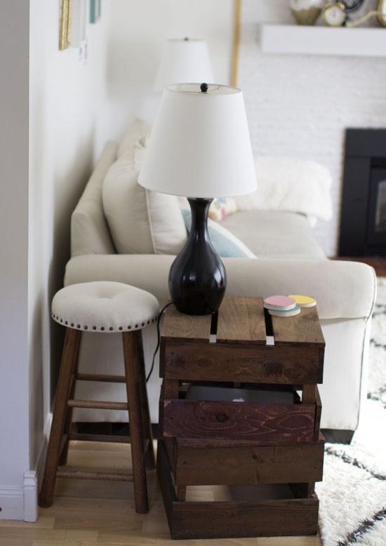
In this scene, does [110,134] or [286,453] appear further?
[110,134]

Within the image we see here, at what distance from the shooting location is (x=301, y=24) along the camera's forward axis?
454 centimetres

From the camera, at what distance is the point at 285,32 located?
4.48m

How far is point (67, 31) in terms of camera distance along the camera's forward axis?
245cm

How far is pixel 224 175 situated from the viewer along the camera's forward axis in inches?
72.8

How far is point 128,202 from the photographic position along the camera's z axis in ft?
7.73

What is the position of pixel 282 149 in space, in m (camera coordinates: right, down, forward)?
(0.65, -0.89, 4.89)

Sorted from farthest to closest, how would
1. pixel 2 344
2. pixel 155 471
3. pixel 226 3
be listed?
1. pixel 226 3
2. pixel 155 471
3. pixel 2 344

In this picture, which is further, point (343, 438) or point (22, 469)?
point (343, 438)

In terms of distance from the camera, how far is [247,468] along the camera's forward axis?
1.95 m

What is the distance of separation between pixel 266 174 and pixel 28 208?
98.6 inches

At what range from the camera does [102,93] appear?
4.37 metres

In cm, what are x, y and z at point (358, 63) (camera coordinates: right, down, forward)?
(116, -147, 472)

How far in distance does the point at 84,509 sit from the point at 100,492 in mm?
103

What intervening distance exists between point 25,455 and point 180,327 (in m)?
0.61

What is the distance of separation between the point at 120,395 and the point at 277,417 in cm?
69

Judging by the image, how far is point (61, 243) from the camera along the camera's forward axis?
2514 mm

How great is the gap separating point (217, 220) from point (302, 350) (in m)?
1.92

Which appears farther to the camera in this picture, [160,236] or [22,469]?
[160,236]

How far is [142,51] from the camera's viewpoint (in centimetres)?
474

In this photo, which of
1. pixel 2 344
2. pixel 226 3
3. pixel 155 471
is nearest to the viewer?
pixel 2 344

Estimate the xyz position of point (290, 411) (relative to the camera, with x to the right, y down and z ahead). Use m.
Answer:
(0.27, 0.39, 1.89)

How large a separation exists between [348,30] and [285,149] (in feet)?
2.96
